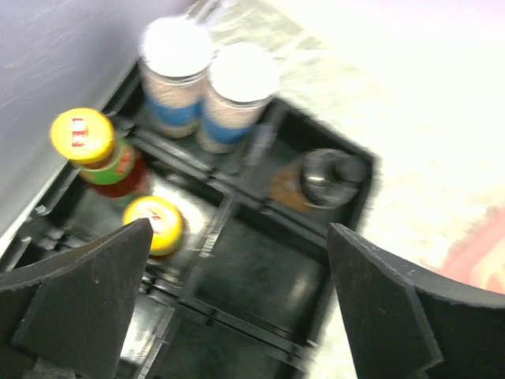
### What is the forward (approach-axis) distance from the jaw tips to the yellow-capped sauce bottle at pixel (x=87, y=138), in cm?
roughly 6.1cm

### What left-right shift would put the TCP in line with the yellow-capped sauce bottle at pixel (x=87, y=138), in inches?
left 3.7in

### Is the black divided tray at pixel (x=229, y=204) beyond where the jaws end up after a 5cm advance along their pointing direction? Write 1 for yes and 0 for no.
1

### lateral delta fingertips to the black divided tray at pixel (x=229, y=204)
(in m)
left 0.018m

